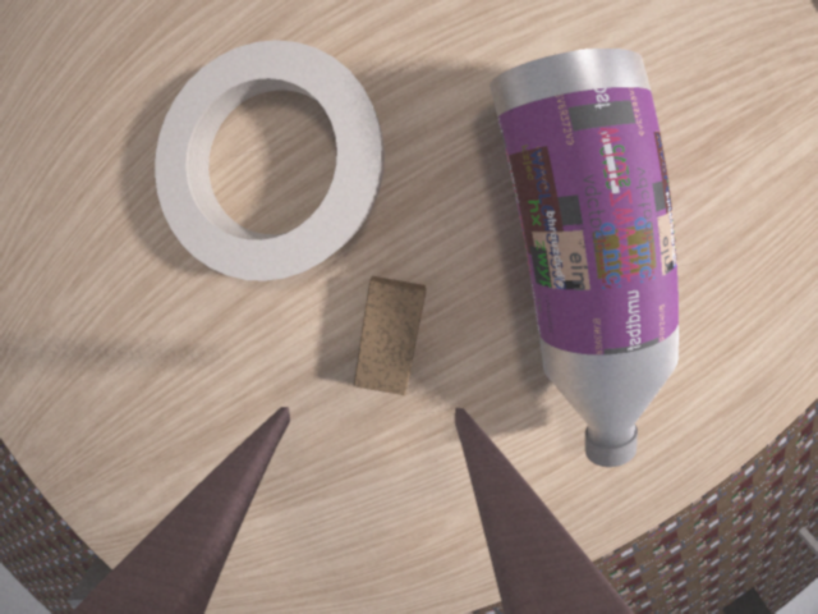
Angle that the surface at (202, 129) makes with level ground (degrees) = 90
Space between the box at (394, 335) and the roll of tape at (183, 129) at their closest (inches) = 0.8
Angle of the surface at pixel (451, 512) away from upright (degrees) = 90
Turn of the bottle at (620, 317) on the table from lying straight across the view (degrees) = 76
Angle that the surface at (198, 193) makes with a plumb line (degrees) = 1
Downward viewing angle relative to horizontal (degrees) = 74
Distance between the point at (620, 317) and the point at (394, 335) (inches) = 4.2
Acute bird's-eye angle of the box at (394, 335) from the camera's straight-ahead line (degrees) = 10
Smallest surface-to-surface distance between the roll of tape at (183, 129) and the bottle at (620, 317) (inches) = 2.0
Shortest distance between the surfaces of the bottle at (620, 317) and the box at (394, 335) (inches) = 2.0
